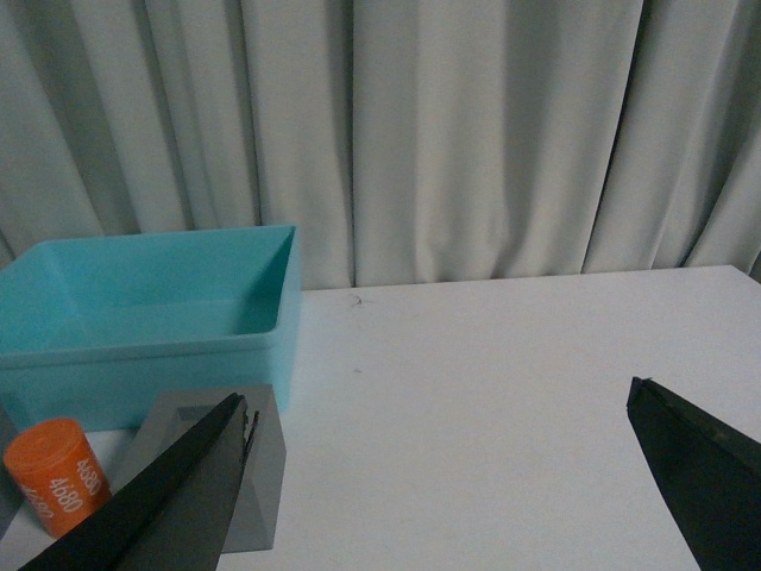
The sideways and vertical offset from the gripper's axis to the cylinder at (x=54, y=477) is twenty-three centimetres to the left and twenty centimetres down.
The sideways and vertical offset from the gripper's axis to the rectangular-recess cube at (x=264, y=477) is nine centimetres to the left and twenty-one centimetres down.
The picture puts the cylinder at (x=54, y=477) at a depth of thirty-two centimetres.
From the lens, the rectangular-recess cube at (x=264, y=477) is about thirty-three centimetres away.
